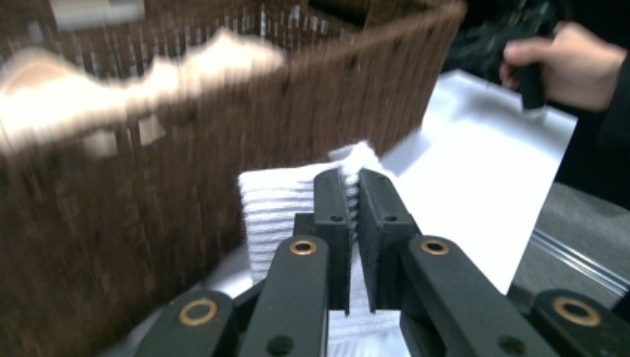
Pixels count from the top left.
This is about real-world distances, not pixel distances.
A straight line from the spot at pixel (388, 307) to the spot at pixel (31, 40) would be 0.344 metres long.
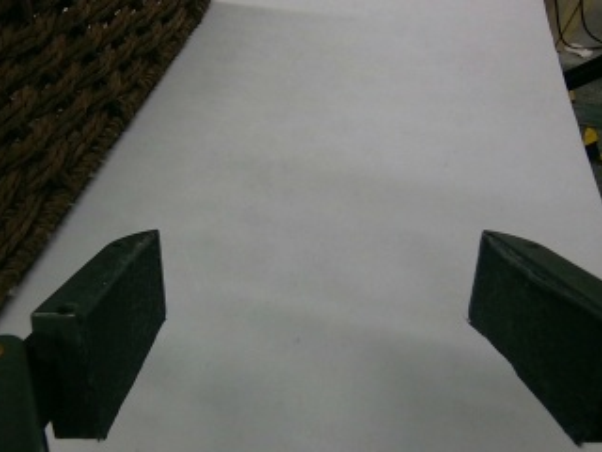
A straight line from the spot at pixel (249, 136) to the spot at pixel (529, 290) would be 0.156 metres long.
